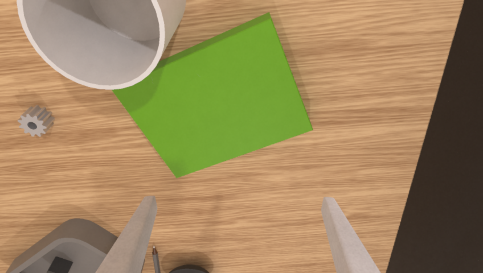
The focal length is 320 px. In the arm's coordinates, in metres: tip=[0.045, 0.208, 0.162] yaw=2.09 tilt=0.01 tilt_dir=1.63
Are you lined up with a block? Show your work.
Block: pixel (60, 265)
Where the gripper would land: (238, 48)
Offset right in the picture ≈ -0.247 m
Offset up in the picture ≈ -0.311 m
Picture right, in the arm's axes = (cos(yaw), sin(yaw)) = (cos(2.09), sin(2.09)) = (-0.496, 0.868)
Picture up, in the arm's axes = (-sin(yaw), cos(yaw)) = (-0.868, -0.496)
Move = offset right × picture right + offset up × picture up = -0.247 × (-0.496, 0.868) + (-0.311) × (-0.868, -0.496) = (0.392, -0.060) m
Target = tip + move = (0.045, 0.208) + (0.392, -0.060) = (0.437, 0.148) m
Distance to move = √(0.392² + (-0.060)²) = 0.397 m
Lined up (within 0.02 m)? 0.397 ≥ 0.02, so no
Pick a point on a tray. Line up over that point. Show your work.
Tray: pixel (68, 250)
Where the gripper would land: (238, 48)
Offset right in the picture ≈ -0.237 m
Offset up in the picture ≈ -0.294 m
Picture right, in the arm's axes = (cos(yaw), sin(yaw)) = (cos(2.09), sin(2.09)) = (-0.496, 0.868)
Picture up, in the arm's axes = (-sin(yaw), cos(yaw)) = (-0.868, -0.496)
Move = offset right × picture right + offset up × picture up = -0.237 × (-0.496, 0.868) + (-0.294) × (-0.868, -0.496) = (0.373, -0.060) m
Target = tip + move = (0.045, 0.208) + (0.373, -0.060) = (0.418, 0.148) m
Distance to move = √(0.373² + (-0.060)²) = 0.378 m
Already lined up (within 0.02 m)? 0.378 ≥ 0.02, so no
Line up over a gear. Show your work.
Gear: pixel (36, 120)
Where the gripper would land: (238, 48)
Offset right in the picture ≈ -0.196 m
Offset up in the picture ≈ -0.073 m
Picture right, in the arm's axes = (cos(yaw), sin(yaw)) = (cos(2.09), sin(2.09)) = (-0.496, 0.868)
Picture up, in the arm's axes = (-sin(yaw), cos(yaw)) = (-0.868, -0.496)
Move = offset right × picture right + offset up × picture up = -0.196 × (-0.496, 0.868) + (-0.073) × (-0.868, -0.496) = (0.161, -0.134) m
Target = tip + move = (0.045, 0.208) + (0.161, -0.134) = (0.206, 0.074) m
Distance to move = √(0.161² + (-0.134)²) = 0.209 m
Already lined up (within 0.02 m)? 0.209 ≥ 0.02, so no
